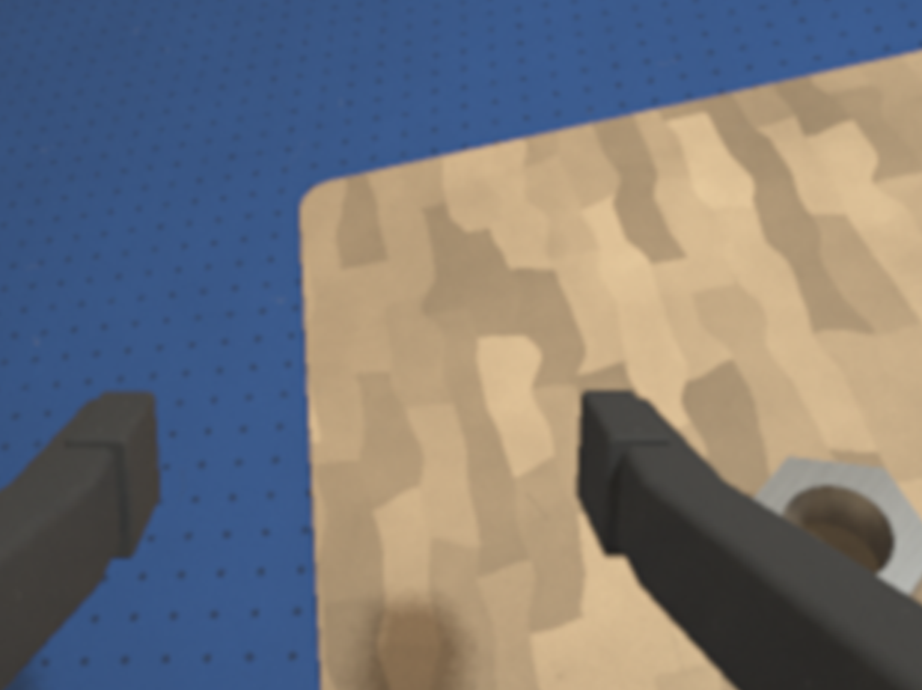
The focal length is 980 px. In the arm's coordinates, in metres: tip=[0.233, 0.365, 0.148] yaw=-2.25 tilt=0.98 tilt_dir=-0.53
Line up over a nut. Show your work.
Nut: at (858, 513)
Going straight down, the gripper lands at: (446, 631)
Offset right in the image ≈ 0.090 m
Offset up in the image ≈ 0.013 m
Image right, in the arm's axes = (cos(yaw), sin(yaw)) = (cos(-2.25), sin(-2.25)) = (-0.628, -0.778)
Image up, in the arm's axes = (-sin(yaw), cos(yaw)) = (0.778, -0.628)
Move = offset right · image right + offset up · image up = 0.090 · (-0.628, -0.778) + 0.013 · (0.778, -0.628) = (-0.046, -0.078) m
New position = tip + move = (0.233, 0.365) + (-0.046, -0.078) = (0.187, 0.287) m
Length of the move = √((-0.046)² + (-0.078)²) = 0.091 m
Already lined up (within 0.02 m)? 0.091 ≥ 0.02, so no
